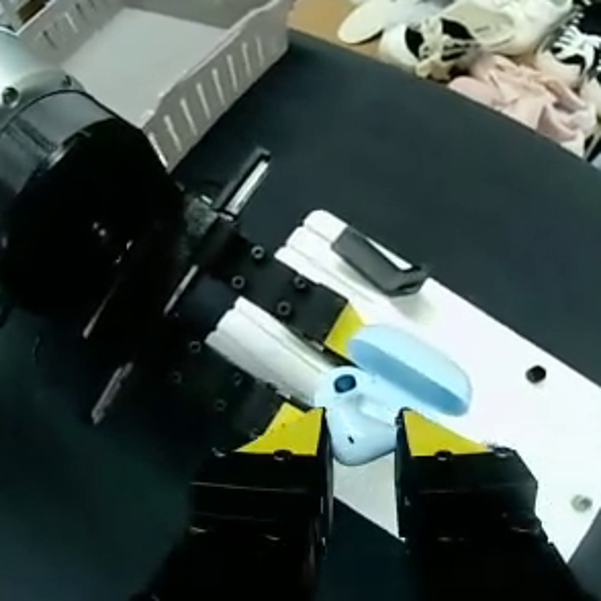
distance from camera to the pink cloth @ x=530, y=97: 606 mm
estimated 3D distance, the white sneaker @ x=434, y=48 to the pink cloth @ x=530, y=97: 192 mm
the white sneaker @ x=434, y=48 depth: 682 mm
